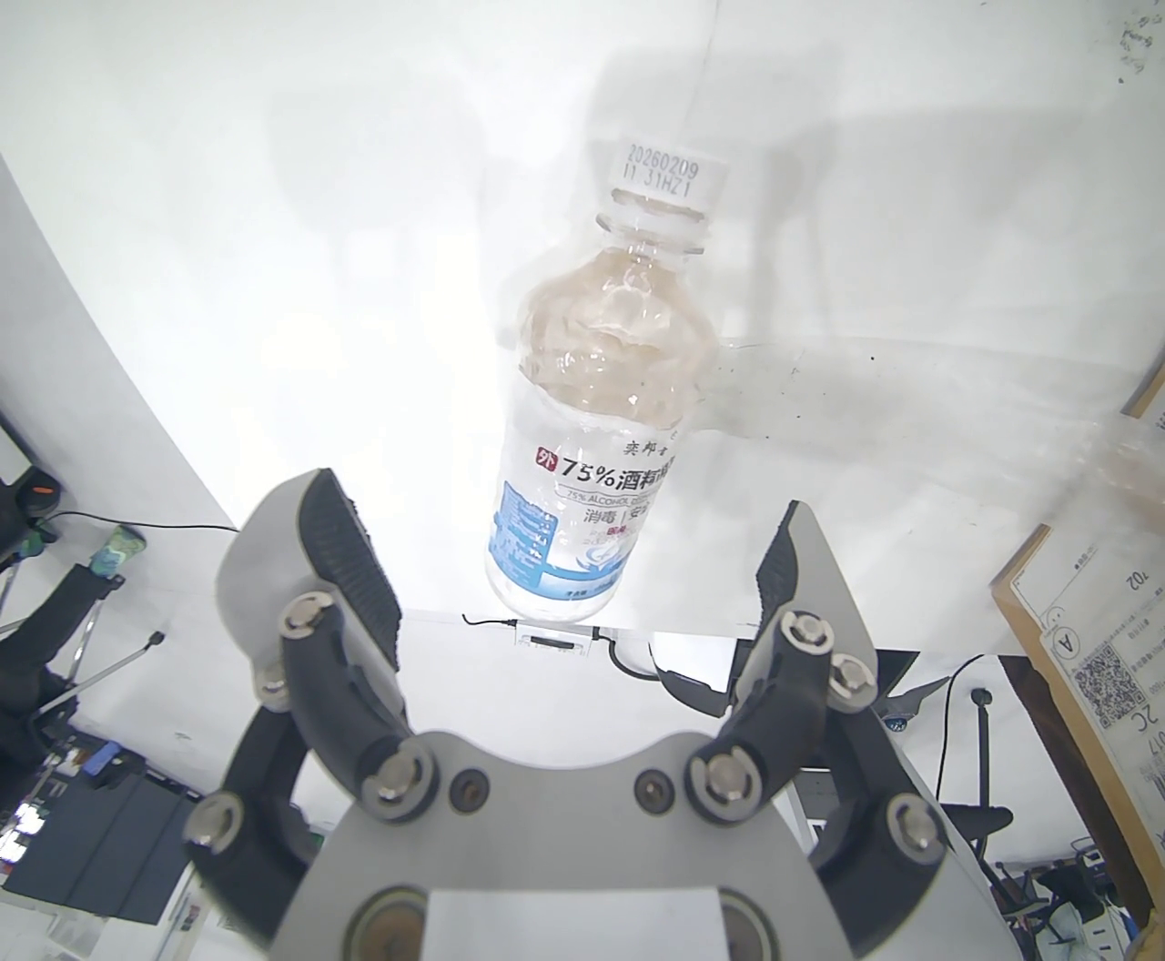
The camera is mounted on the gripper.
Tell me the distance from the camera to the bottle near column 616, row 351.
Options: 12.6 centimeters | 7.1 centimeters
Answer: 12.6 centimeters
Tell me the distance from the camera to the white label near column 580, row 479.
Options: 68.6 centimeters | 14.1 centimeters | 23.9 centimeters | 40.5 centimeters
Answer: 14.1 centimeters
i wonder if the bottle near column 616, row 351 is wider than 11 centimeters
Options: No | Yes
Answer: No
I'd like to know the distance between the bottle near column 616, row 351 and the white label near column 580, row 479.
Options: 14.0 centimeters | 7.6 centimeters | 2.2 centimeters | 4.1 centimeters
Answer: 4.1 centimeters
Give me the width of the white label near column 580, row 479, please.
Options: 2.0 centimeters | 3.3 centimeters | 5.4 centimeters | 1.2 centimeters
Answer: 5.4 centimeters
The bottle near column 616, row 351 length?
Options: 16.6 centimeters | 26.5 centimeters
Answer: 16.6 centimeters
